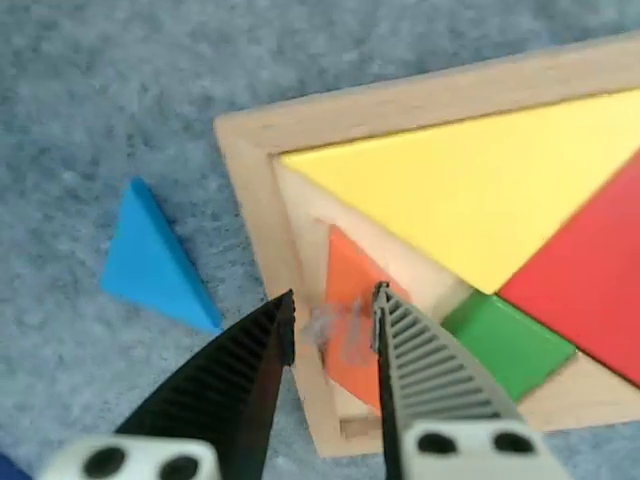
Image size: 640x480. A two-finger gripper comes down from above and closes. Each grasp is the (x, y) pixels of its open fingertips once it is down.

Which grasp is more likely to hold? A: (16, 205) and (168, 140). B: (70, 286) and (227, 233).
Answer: B

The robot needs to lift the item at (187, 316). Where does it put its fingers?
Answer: [[80, 290], [223, 240]]

